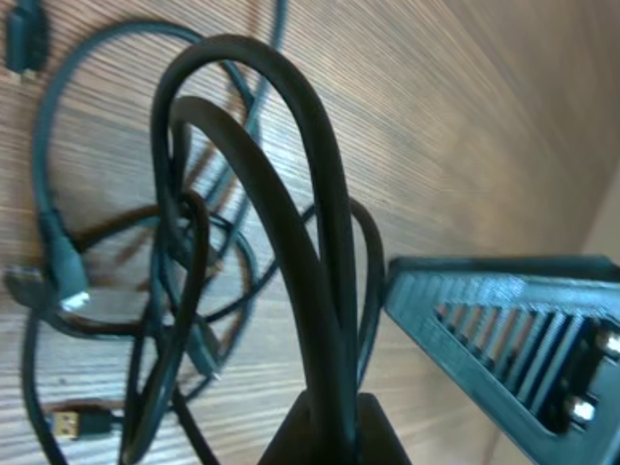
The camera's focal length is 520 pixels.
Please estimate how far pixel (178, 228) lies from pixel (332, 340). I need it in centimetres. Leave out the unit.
18.6
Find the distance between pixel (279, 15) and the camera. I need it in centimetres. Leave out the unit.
26.7
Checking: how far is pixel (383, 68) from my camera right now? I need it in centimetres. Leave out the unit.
34.2
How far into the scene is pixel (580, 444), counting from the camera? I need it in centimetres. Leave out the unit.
13.9
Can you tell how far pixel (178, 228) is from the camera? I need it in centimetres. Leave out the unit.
24.8
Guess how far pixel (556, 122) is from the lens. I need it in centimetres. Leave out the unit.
58.8
